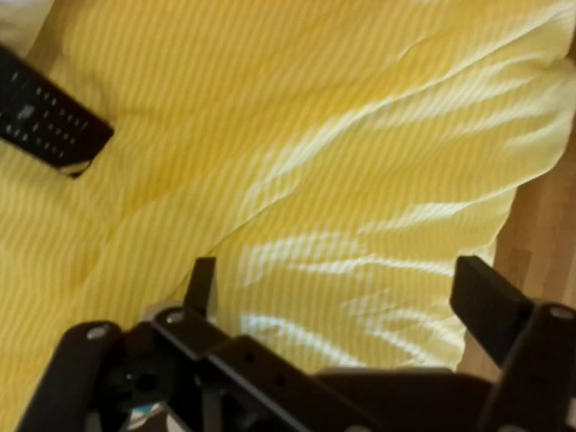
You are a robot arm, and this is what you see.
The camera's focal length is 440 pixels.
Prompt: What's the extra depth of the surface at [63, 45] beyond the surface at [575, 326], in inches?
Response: Estimated 9 in.

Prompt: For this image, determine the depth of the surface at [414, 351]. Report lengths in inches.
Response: I'd estimate 15 in.

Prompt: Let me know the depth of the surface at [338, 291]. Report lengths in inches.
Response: Around 14 in.

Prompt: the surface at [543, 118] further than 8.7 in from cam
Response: Yep.

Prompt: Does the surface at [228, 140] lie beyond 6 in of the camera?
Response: Yep.

